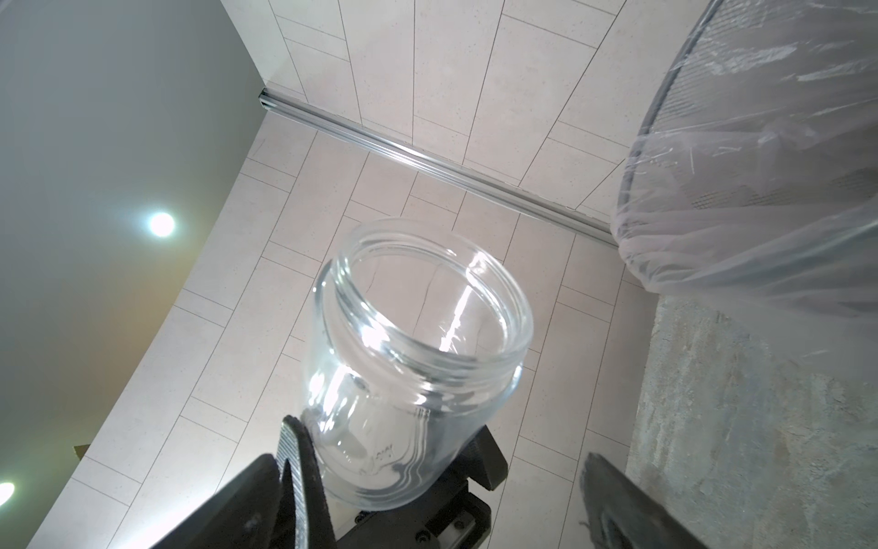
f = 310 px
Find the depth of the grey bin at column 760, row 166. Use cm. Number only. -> 23.7
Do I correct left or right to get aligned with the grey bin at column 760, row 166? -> right
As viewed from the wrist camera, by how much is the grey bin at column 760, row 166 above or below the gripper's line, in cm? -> 6.2 up
